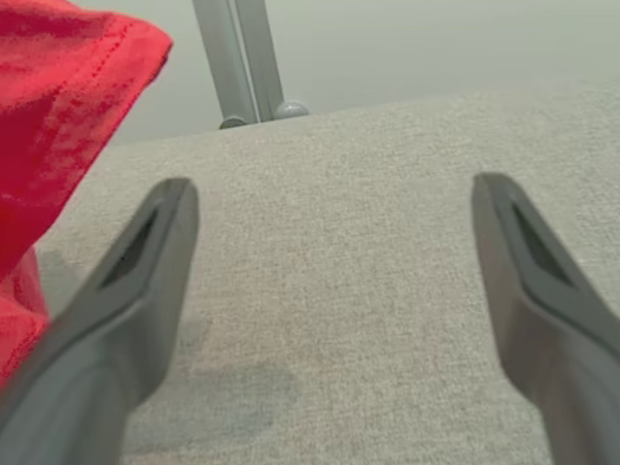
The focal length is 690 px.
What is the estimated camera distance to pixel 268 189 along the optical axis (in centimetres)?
37.9

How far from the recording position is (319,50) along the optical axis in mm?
738

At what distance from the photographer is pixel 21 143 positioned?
179 mm

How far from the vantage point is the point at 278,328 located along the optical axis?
288 millimetres

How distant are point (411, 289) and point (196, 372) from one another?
0.095 meters

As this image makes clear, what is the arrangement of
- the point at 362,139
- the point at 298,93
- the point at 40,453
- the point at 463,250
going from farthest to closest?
the point at 298,93 > the point at 362,139 > the point at 463,250 > the point at 40,453

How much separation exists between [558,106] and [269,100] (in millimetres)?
416

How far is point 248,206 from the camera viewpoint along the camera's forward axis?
36.6 centimetres

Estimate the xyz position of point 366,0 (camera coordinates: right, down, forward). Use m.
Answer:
(0.061, -0.247, 0.704)

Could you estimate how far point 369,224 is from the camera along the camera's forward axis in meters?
0.337

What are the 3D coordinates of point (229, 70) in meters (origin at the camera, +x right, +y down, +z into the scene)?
(-0.090, -0.182, 0.748)

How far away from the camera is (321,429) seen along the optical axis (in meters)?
0.248

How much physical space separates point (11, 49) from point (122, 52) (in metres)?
0.028

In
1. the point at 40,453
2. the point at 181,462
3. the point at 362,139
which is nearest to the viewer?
the point at 40,453

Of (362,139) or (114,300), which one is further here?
(362,139)

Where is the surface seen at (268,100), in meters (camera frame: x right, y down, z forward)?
(-0.048, -0.152, 0.775)

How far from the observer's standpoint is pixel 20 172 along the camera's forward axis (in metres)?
0.184

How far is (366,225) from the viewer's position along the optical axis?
338 millimetres

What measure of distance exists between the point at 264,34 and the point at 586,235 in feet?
1.647

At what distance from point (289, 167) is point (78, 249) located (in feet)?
0.410

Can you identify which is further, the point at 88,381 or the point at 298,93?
the point at 298,93
